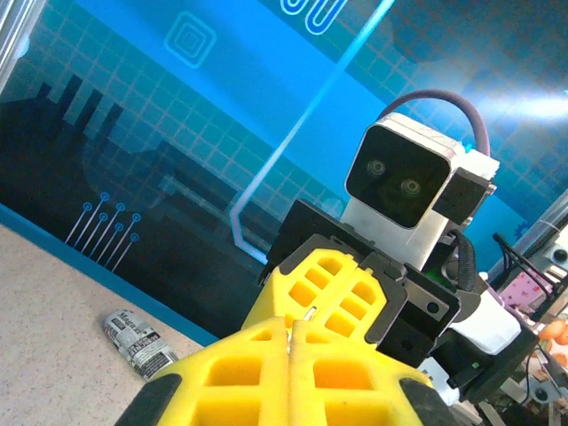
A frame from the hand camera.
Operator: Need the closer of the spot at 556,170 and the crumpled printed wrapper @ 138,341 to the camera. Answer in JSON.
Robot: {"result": "crumpled printed wrapper @ 138,341"}
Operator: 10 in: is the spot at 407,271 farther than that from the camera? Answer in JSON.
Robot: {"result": false}
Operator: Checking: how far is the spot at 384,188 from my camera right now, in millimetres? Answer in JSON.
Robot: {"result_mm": 166}
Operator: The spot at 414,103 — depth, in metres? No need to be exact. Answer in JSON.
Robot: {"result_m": 0.64}
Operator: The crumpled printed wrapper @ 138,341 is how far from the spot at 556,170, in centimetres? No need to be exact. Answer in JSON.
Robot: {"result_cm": 84}
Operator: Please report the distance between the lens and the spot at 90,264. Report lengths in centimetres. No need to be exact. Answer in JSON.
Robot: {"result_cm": 72}
